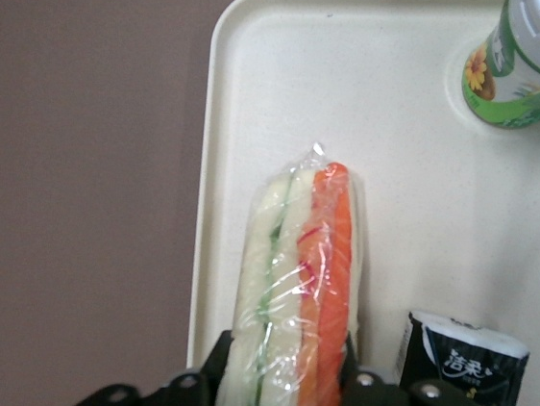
side offset from the gripper to the small black pack - Right by 0.078 m
the sandwich in-plane TCP correction - Right by 0.003 m, up by 0.025 m
the tray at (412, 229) alignment move from the gripper's centerline - Right by 0.063 m, up by 0.042 m
